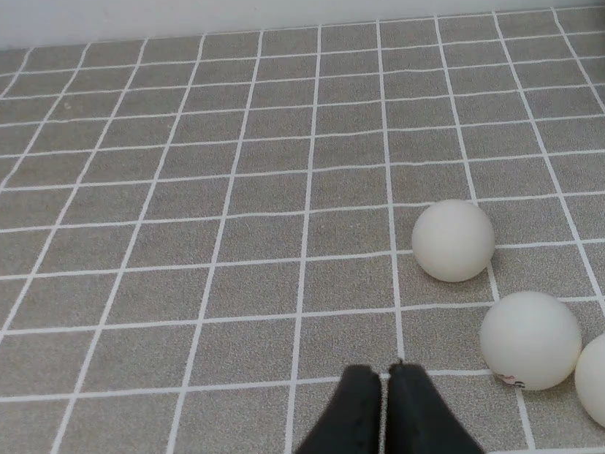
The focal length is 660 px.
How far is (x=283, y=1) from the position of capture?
21.83 inches

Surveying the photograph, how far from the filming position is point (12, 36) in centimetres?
58.4

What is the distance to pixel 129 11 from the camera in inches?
22.28

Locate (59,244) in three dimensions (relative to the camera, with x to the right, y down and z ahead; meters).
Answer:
(-0.132, 0.010, 0.378)

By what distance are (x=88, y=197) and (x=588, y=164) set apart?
0.973 feet

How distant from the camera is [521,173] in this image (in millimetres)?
377

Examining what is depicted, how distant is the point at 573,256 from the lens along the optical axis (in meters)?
0.321

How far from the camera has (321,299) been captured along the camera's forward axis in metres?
0.322

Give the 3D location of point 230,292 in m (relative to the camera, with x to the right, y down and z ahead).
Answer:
(-0.036, 0.033, 0.333)

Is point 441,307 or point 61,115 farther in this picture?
point 61,115

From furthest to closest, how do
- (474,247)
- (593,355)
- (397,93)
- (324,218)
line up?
(397,93) → (324,218) → (474,247) → (593,355)

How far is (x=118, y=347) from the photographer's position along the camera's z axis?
0.316 m

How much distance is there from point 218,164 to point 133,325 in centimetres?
13.2

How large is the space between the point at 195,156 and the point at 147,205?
5.2 centimetres

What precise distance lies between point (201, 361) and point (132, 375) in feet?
0.099

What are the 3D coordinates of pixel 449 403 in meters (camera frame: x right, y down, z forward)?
(0.061, 0.073, 0.267)

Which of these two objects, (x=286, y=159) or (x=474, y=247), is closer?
(x=474, y=247)

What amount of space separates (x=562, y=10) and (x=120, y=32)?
0.369m

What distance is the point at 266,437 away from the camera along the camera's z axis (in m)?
0.268

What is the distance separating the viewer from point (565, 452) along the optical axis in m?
0.244

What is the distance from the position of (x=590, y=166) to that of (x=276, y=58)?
0.258m

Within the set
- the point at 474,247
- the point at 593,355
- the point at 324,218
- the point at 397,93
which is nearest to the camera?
the point at 593,355

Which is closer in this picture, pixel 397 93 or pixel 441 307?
pixel 441 307
